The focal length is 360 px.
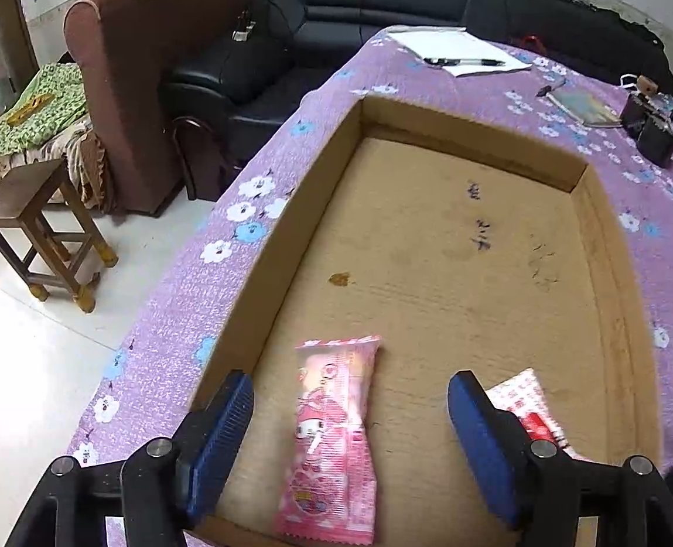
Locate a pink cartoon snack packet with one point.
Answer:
(335,432)

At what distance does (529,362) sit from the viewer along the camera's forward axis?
0.17 m

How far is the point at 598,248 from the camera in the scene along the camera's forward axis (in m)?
0.21

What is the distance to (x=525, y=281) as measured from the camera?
0.20 meters

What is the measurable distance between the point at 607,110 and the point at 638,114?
0.06m

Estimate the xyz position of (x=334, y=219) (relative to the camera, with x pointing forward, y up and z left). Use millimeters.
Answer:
(230, 35, 2)

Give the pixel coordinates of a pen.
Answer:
(458, 58)

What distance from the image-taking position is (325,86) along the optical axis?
36.1 centimetres

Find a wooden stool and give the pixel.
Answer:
(45, 227)

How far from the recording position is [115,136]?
100.3 cm

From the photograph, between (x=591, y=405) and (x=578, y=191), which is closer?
(x=591, y=405)

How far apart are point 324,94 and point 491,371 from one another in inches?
11.99

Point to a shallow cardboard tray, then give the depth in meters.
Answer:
(614, 251), 0.188 meters

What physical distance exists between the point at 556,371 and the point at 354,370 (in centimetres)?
11.4

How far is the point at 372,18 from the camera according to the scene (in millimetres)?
1146

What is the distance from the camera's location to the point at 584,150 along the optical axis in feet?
1.04

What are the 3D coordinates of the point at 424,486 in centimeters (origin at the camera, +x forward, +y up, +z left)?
(13.3, -9.3, -3.8)

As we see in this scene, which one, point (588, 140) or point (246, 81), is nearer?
point (588, 140)

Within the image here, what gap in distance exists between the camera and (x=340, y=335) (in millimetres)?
180

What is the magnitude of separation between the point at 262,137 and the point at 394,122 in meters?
0.89
